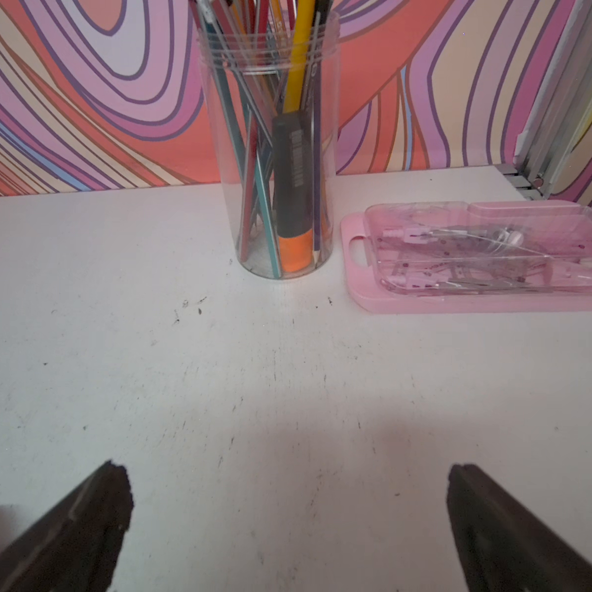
1. Before grasping the pen cup @ column 272, row 153, what lateral and vertical alignment move is needed?
A: 0.018 m left, 0.068 m down
B: 0.018 m left, 0.068 m up
B
2. How much further along its pointing direction must the tool tip go to reach the level of the pen cup @ column 272, row 153?
A: 0.173 m
B: 0.281 m
A
